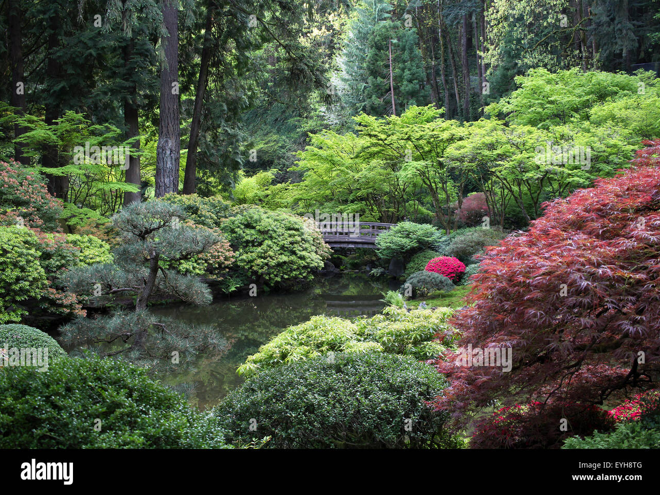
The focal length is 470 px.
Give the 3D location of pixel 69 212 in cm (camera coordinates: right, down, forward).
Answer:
(-671, -90, 1221)

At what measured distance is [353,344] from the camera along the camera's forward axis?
19.6ft

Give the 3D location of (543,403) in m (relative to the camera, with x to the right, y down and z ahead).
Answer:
(1.65, 1.20, 3.65)

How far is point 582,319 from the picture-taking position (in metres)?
3.18

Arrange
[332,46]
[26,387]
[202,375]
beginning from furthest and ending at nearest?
[332,46] > [202,375] > [26,387]

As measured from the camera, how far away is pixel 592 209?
3.89 m

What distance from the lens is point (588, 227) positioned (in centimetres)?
373

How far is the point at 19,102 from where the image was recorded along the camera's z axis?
1422 centimetres

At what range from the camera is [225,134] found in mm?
16854

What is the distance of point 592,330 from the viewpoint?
10.3 feet

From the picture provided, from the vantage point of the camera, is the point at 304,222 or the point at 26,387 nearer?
the point at 26,387

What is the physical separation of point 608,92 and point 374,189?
865 cm

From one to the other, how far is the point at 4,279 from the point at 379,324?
6.61m

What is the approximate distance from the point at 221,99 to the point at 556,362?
15.0 metres

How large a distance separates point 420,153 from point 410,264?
4.31m

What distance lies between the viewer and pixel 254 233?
567 inches

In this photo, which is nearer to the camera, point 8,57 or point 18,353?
point 18,353

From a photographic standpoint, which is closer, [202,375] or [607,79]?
[202,375]

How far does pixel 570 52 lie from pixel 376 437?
840 inches

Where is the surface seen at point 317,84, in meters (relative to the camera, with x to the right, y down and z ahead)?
(-0.39, -5.10, 14.87)

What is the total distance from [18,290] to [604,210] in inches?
362

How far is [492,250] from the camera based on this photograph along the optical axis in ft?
14.5

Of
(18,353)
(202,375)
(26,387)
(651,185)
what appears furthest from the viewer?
(202,375)
